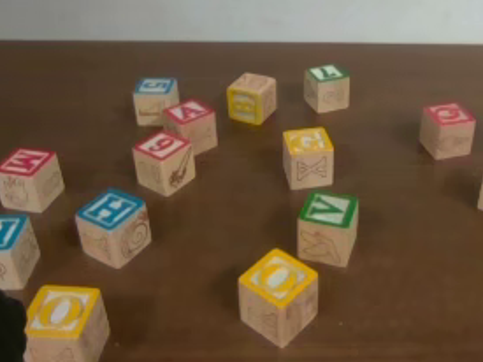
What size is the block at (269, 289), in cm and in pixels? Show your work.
Physical span: about 4.4 cm
Opposite edges: (245, 272), (311, 319)
Apparent span = sqrt((311 - 245)^2 + (319 - 272)^2) = 81 px
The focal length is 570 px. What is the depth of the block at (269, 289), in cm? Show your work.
Distance = focal length * physical span / apparent span = 570 * 4.4 / 81 = 31.0 cm
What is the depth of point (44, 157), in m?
0.381
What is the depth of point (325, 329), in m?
0.301
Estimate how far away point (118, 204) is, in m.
0.339
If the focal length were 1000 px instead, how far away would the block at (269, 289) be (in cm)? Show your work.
Distance = focal length * physical span / apparent span = 1000 * 4.4 / 81 = 54.3 cm
